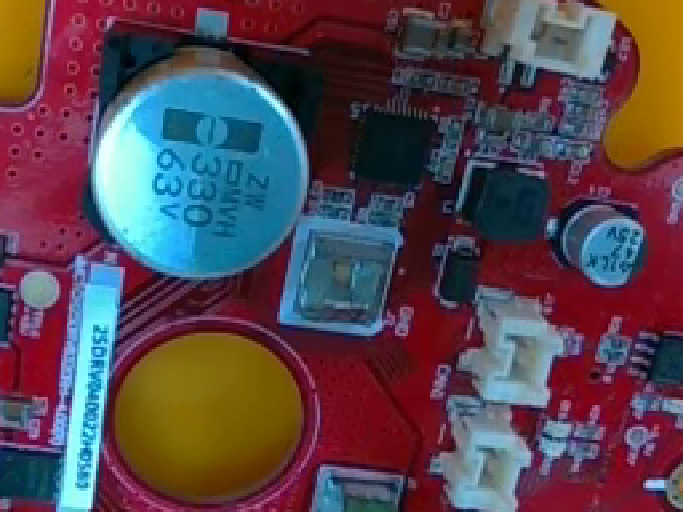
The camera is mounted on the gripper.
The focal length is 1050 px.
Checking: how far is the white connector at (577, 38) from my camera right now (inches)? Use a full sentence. From the lens, the white connector at (577, 38) is about 3.4 inches away.
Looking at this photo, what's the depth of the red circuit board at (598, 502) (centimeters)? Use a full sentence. From where the picture was taken, the red circuit board at (598, 502) is about 10.6 centimeters away.
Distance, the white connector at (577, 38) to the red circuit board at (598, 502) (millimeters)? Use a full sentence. The actual distance between the white connector at (577, 38) and the red circuit board at (598, 502) is close to 48 millimeters.
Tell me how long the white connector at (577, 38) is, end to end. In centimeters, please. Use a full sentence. The estimate for the length of the white connector at (577, 38) is 1.0 centimeters.
